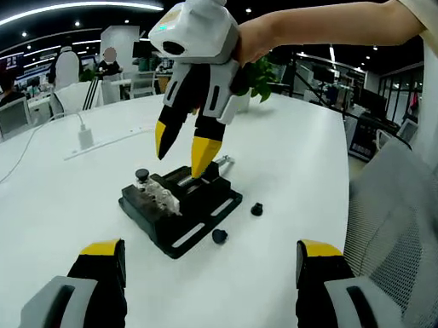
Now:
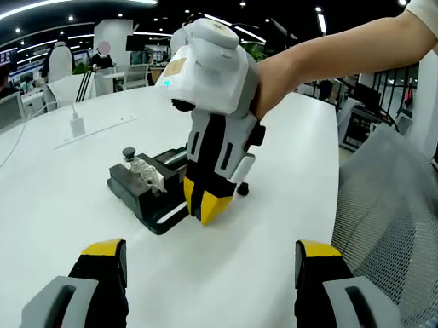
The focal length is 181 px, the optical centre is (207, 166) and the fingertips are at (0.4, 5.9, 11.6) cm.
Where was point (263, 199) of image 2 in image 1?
[272, 212]
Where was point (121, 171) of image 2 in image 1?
[134, 193]
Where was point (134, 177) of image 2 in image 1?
[148, 201]
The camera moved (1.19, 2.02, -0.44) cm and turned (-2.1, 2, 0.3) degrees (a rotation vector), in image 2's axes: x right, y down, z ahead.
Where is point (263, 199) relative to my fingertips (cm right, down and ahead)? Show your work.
Same point in image 1: (272, 212)
Lens distortion: too large to triangulate
Estimated depth ≈ 25.5 cm
Right of the camera ≈ 8.3 cm
Down from the camera ≈ 4.9 cm
Offset = (right, down, depth) - fingertips = (8.3, 4.9, 25.5) - (0.4, 5.9, 11.6) = (7.9, -1.0, 13.9) cm
Would the fingertips close on that exact spot? no
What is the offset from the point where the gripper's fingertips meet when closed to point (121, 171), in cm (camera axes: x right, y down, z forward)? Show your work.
Same point in image 1: (134, 193)
Lens distortion: too large to triangulate
Estimated depth ≈ 21.5 cm
Right of the camera ≈ -11.2 cm
Down from the camera ≈ 0.7 cm
Offset = (right, down, depth) - fingertips = (-11.2, 0.7, 21.5) - (0.4, 5.9, 11.6) = (-11.6, -5.2, 9.9) cm
Would the fingertips close on that exact spot? no
